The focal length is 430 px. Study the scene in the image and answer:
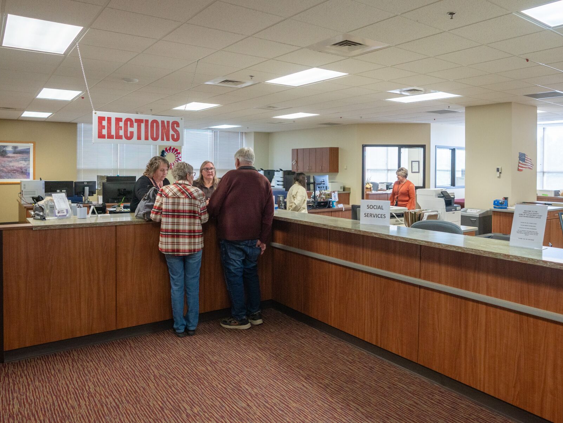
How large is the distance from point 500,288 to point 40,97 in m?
7.66

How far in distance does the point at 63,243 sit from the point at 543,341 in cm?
324

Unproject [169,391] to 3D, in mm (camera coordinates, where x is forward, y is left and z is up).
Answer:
(2752, 710, -1136)

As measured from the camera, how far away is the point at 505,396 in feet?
7.99

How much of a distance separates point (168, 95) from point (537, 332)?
6.49 metres

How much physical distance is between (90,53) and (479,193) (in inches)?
279

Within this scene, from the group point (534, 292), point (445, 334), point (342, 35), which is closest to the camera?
point (534, 292)

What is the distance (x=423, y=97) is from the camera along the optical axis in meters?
7.42

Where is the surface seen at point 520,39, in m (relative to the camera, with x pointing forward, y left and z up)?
(4.00, -2.22, 1.59)

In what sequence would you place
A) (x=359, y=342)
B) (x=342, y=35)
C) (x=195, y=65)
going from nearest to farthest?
(x=359, y=342)
(x=342, y=35)
(x=195, y=65)

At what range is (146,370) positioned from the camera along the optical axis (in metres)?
3.06

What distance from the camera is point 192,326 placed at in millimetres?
3724

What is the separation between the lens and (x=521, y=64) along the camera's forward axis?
4899 mm

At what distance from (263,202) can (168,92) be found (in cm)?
404

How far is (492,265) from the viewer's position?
245cm

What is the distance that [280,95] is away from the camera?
7184 millimetres

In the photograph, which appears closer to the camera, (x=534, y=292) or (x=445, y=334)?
(x=534, y=292)

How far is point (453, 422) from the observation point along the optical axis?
238 cm

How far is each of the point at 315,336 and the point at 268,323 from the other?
1.71ft

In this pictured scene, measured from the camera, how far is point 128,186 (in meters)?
7.67

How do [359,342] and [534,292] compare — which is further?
[359,342]

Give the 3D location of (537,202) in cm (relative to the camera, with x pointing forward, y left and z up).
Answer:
(818, -486, 16)

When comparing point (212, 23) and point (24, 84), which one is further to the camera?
point (24, 84)
